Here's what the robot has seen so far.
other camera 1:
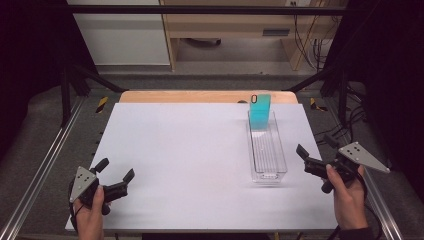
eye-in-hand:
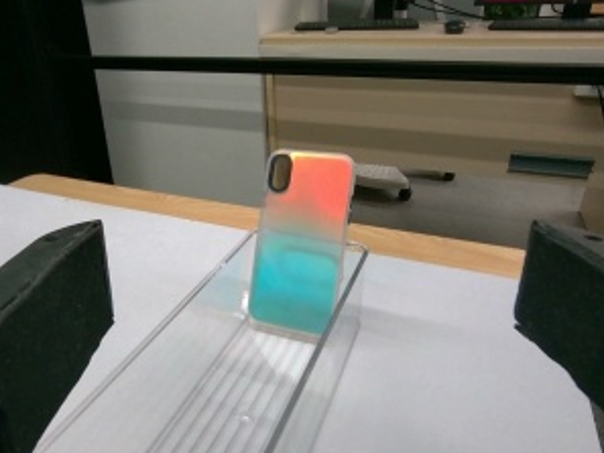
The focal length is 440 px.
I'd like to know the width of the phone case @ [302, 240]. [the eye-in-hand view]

7.0 centimetres.

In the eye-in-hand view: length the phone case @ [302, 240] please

14.2 centimetres.

